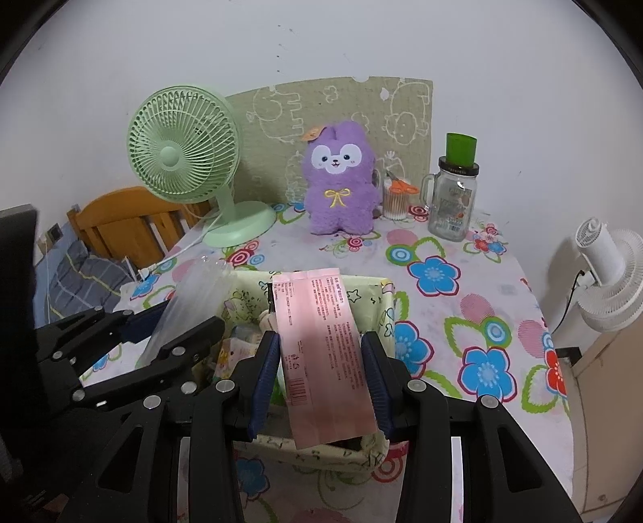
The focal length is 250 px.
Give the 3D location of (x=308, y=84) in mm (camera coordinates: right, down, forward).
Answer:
(-25, -359, 410)

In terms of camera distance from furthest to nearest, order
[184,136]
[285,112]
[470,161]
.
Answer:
1. [285,112]
2. [470,161]
3. [184,136]

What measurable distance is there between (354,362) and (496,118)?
0.550 metres

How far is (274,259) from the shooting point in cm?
42.1

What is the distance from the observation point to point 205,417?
0.058m

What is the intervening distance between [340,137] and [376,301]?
342 millimetres

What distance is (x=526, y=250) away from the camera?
51.1 centimetres

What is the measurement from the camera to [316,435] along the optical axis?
9.4 cm

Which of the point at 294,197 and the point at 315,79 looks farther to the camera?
the point at 294,197

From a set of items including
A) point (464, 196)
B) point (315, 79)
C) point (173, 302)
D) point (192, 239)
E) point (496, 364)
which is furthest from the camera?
point (192, 239)

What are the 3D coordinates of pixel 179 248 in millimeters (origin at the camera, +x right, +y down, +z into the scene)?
(-317, -32, 491)

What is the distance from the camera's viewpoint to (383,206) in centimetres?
48.3

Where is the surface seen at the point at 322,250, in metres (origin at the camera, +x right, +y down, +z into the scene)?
(0.002, -0.019, 0.425)

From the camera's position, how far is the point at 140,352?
279 millimetres

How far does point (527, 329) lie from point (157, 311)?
41.0 centimetres

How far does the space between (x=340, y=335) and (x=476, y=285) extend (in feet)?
0.992

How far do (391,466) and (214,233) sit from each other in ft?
1.614

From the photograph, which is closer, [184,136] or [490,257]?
[184,136]

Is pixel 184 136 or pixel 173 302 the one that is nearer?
pixel 173 302

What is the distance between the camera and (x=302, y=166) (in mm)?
458

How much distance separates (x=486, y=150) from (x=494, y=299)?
1.081ft

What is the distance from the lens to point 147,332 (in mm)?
132

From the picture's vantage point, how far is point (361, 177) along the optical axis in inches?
16.48
